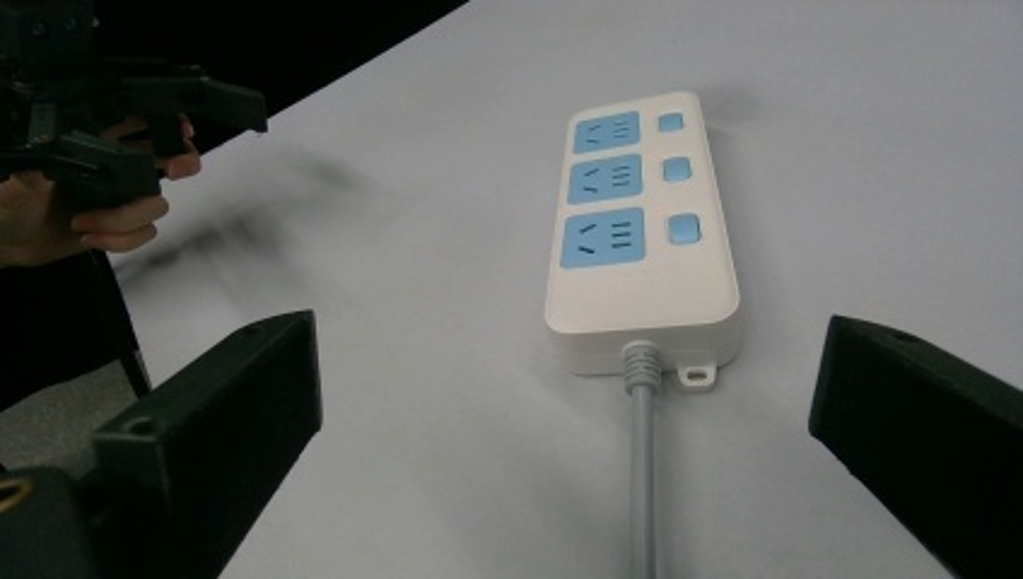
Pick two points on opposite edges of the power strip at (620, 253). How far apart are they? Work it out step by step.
True size ~ 6.9 cm
Edges: (550, 267), (726, 234)
Apparent size = sqrt((726 - 550)**2 + (267 - 234)**2) = 179 px
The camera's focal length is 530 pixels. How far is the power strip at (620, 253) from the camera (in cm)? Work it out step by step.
Distance from the camera = focal length * true size / apparent size = 530 * 6.9 / 179 = 20.4 cm
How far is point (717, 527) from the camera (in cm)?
15.8
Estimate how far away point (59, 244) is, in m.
0.340
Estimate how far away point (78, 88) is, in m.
0.295
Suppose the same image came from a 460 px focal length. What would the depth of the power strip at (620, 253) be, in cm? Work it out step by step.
Distance from the camera = focal length * true size / apparent size = 460 * 6.9 / 179 = 17.7 cm
